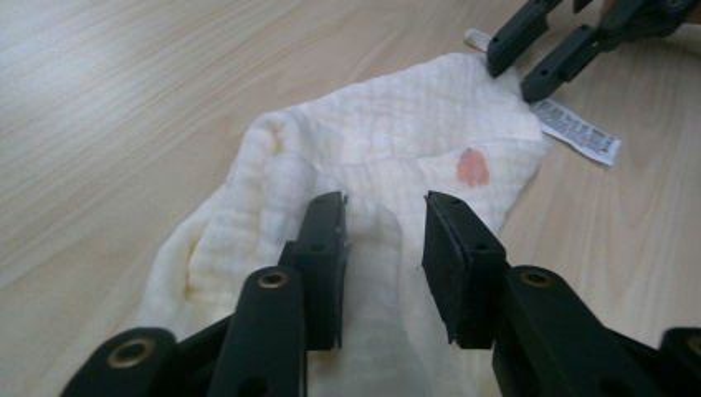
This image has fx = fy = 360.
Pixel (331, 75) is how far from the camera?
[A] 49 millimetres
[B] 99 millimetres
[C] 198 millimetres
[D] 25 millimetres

C

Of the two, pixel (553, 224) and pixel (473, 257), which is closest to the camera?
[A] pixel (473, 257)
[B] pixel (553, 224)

A

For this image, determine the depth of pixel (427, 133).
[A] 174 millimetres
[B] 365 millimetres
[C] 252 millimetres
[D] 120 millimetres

A

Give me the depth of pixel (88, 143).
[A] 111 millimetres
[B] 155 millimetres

B

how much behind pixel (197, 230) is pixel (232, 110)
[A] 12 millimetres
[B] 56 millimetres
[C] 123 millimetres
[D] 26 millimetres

B

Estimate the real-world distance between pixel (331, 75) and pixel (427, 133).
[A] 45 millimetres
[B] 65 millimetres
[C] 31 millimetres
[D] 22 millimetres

B

